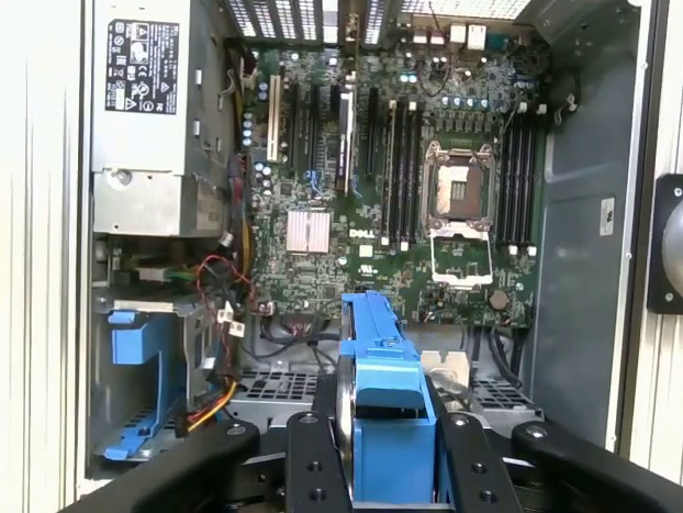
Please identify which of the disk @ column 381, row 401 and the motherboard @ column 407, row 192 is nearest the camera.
the disk

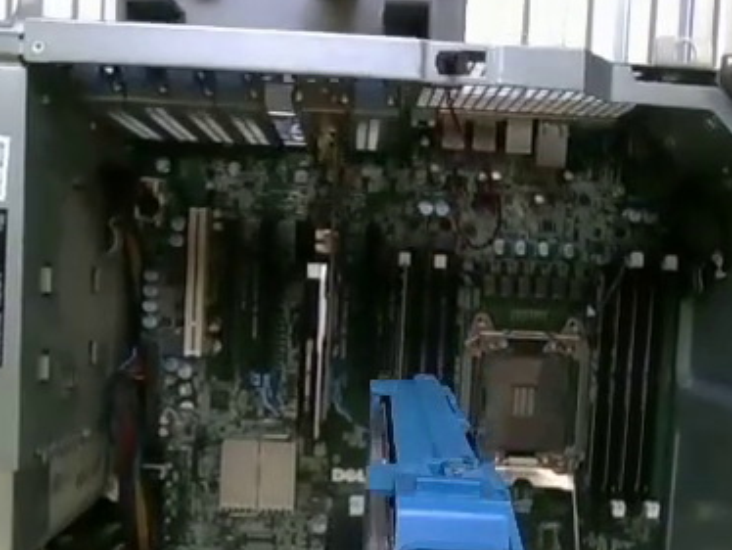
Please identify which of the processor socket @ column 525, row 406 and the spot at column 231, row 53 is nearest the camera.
the spot at column 231, row 53

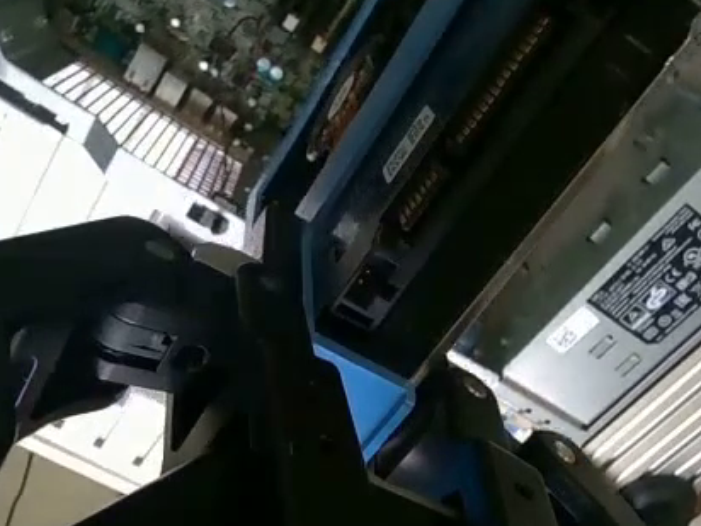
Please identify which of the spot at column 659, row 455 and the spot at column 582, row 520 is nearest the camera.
the spot at column 582, row 520

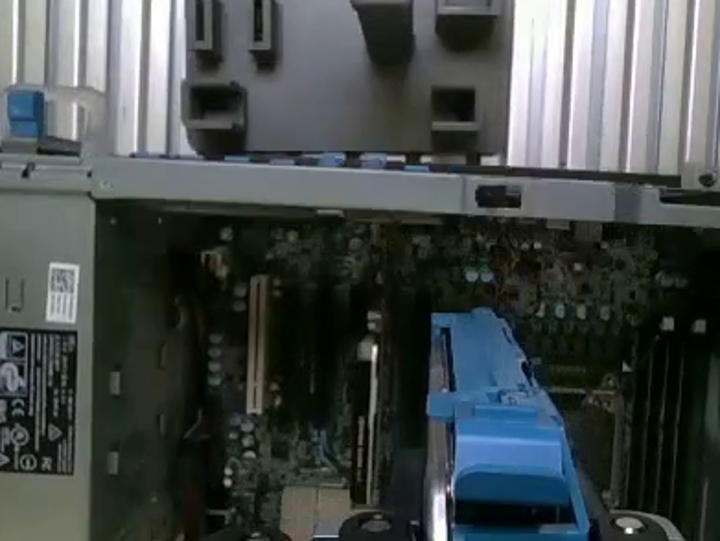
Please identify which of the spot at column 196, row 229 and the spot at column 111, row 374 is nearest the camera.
the spot at column 111, row 374

